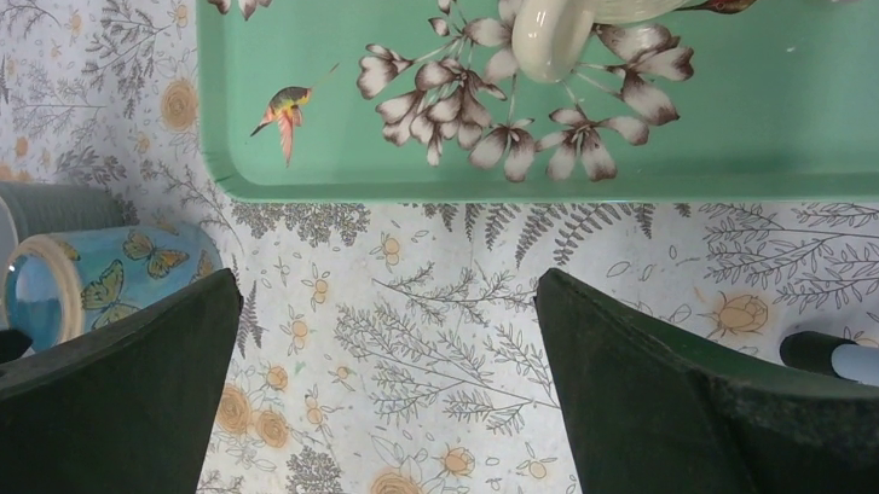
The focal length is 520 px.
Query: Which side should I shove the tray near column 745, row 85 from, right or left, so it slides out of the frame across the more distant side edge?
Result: right
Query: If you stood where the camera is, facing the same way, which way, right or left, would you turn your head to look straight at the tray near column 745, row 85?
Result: right
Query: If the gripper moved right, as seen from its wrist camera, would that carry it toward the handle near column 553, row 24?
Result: yes
